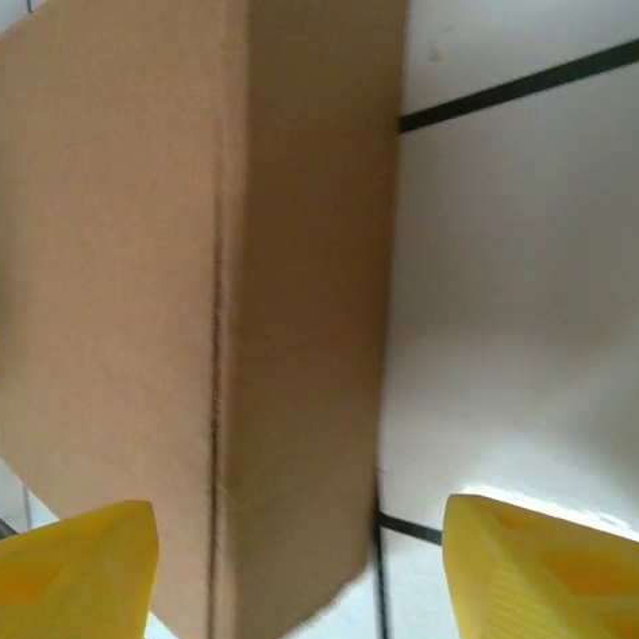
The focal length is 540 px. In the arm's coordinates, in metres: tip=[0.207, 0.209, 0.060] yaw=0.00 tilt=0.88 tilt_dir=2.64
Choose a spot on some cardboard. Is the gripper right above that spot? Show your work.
Cardboard: at (188, 158)
Going straight down, the gripper lands at: (447, 460)
Gap right in the image ≈ -0.025 m
Gap up in the image ≈ 0.067 m
Image right, in the arm's axes = (cos(yaw), sin(yaw)) = (cos(0.00), sin(0.00)) = (1.000, 0.000)
Image up, in the arm's axes = (-sin(yaw), cos(yaw)) = (0.000, 1.000)
Move = gap right * image right + gap up * image up = -0.025 * (1.000, 0.000) + 0.067 * (0.000, 1.000) = (-0.025, 0.067) m
Target = tip + move = (0.207, 0.209) + (-0.025, 0.067) = (0.182, 0.276) m
Length of the move = sqrt((-0.025)^2 + 0.067^2) = 0.072 m
Lined up (within 0.02 m)? 0.072 >= 0.02, so no
